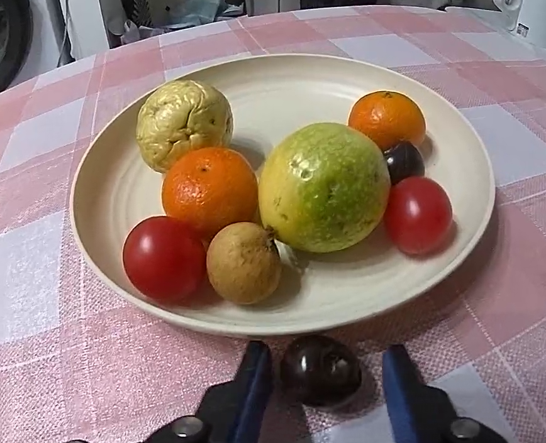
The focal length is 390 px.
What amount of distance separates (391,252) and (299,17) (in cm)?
40.8

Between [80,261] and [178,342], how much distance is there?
0.278ft

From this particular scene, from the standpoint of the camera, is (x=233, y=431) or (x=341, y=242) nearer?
(x=233, y=431)

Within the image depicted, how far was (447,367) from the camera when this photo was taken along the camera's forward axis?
145mm

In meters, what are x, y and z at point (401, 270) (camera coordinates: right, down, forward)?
(0.059, 0.023, 0.172)

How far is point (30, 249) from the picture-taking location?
0.213m

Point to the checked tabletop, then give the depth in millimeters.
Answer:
(22, 300), 187 millimeters

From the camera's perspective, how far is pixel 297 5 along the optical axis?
1135mm

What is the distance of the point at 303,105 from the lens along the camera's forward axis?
279 mm

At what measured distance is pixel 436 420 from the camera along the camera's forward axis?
77 mm

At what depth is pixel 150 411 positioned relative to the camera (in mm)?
143

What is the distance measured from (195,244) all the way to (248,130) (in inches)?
4.95

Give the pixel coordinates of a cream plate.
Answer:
(387, 294)

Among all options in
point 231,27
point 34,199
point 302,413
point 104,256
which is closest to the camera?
point 302,413

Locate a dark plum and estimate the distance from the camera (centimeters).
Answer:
(321,369), 12.7 centimeters

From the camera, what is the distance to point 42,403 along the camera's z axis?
145 millimetres

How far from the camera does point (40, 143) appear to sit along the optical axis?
302 millimetres

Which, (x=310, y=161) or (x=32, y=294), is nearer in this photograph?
(x=310, y=161)

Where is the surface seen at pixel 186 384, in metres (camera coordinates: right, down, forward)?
(-0.038, 0.067, 0.151)

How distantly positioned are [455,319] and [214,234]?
118mm
